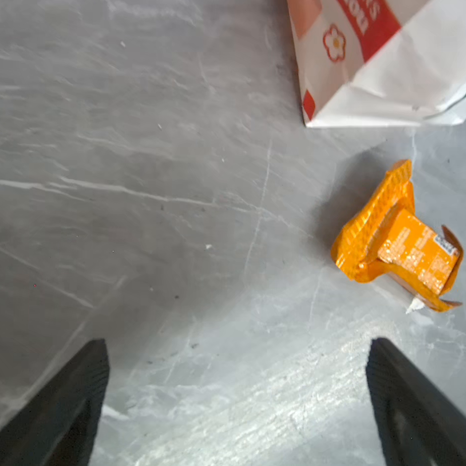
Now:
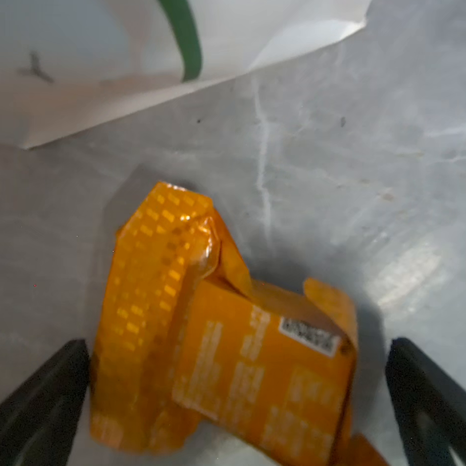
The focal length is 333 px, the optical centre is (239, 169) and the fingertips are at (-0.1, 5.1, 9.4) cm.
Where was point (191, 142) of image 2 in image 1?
[381, 148]
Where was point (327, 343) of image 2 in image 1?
[450, 250]
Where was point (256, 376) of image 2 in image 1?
[419, 255]
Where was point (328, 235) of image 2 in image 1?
[438, 210]
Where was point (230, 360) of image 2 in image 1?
[410, 246]
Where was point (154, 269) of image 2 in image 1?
[387, 193]
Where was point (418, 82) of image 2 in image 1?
out of view
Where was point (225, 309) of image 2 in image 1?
[412, 224]
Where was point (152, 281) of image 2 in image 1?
[384, 201]
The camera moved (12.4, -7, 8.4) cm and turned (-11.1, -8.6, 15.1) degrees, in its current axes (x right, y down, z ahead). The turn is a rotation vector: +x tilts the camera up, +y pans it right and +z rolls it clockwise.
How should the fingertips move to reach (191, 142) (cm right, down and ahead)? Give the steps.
In image 1: (381, 148)
Lens distortion: small
Without the rotation = (381, 148) rotated by (11.1, 8.6, -15.1) degrees = (431, 29)
Shift in x = 431 - 191 = 240 px
Pixels from centre = 431 - 239 = 192 px
Depth = (focal length * move right - pixels from centre * move ahead) / shift = (333 * 12.4 - 192 * 8.4) / 240 = (4129.2 - 1612.8) / 240 = 2516.4 / 240 = 10.5 cm
Right of the camera = (x - centre x) * depth / focal length = (191 - 239) * 10.5 / 333 = -1.5 cm
Down from the camera = (y - centre y) * depth / focal length = (142 - 169) * 10.5 / 333 = -0.9 cm
From the fingertips = (right, down, depth) - fingertips = (-1.5, -0.9, 10.5) - (-0.1, 5.1, 9.4) = (-1.4, -6.0, 1.1) cm
Between the fingers? no
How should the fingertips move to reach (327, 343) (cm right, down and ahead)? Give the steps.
In image 1: (450, 250)
Lens distortion: small
Without the rotation = (450, 250) rotated by (11.1, 8.6, -15.1) degrees = (531, 120)
Shift in y = 120 - 343 = -223 px
Pixels from centre = 120 - 169 = -49 px
Depth = (focal length * move down - pixels from centre * move ahead) / shift = (333 * (-7) - (-49) * 8.4) / (-223) = (-2331 - (-411.6)) / (-223) = -1919.4 / (-223) = 8.6 cm
Right of the camera: about 2.3 cm
Down from the camera: about 4.2 cm
From the fingertips = (right, down, depth) - fingertips = (2.3, 4.2, 8.6) - (-0.1, 5.1, 9.4) = (2.4, -0.9, -0.8) cm
Between the fingers? maybe
